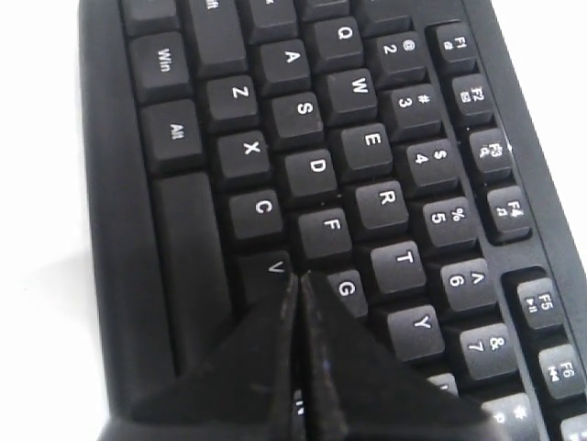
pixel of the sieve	Not found.
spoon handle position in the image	Not in view.
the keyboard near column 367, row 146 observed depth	14 centimetres.
